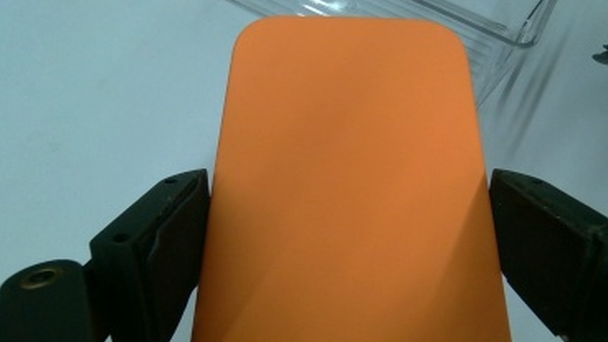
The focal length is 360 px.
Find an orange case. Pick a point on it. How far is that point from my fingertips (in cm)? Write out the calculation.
Where the fingertips would meet: at (357, 196), depth ≈ 11.2 cm
Orange case: at (347, 207), depth ≈ 8.6 cm
Forward = object depth - fingertip depth = 8.6 - 11.2 = -2.6 cm
Right of the fingertips ≈ -0.5 cm
Down from the fingertips ≈ 0.2 cm
Straight-line distance = √(forward² + right² + down²) = √((-2.6)² + (-0.5)² + 0.2²) = 2.7 cm
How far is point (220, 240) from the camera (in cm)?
8.3
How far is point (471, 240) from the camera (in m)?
0.085
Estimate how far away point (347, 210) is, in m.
0.085
